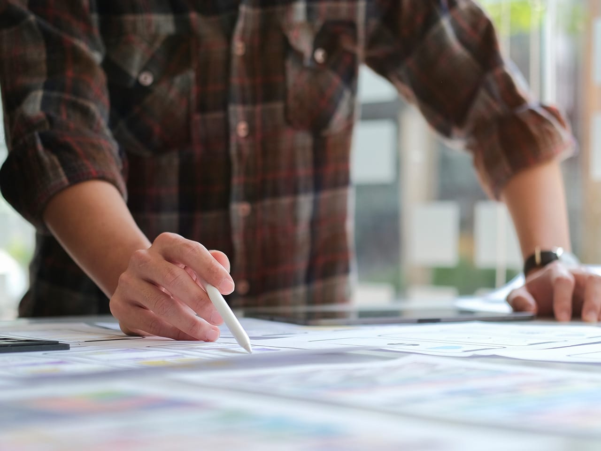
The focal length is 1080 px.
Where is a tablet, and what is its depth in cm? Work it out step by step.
Location: (375, 314)
Edges: (243, 314), (534, 316)
Size in the image = √((534 − 243)² + (316 − 314)²) = 291 px
Physical size ≈ 27.8 cm
Depth = focal length × physical size / size in the image = 1080 × 27.8 / 291 = 103.2 cm
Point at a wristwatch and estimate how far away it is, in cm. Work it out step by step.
Location: (549, 258)
Edges: (524, 261), (575, 256)
Size in the image = √((575 − 524)² + (261 − 256)²) = 51 px
Physical size ≈ 5.4 cm
Depth = focal length × physical size / size in the image = 1080 × 5.4 / 51 = 114.4 cm
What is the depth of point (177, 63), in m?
1.22
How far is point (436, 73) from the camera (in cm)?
129.4
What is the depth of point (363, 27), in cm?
129.9
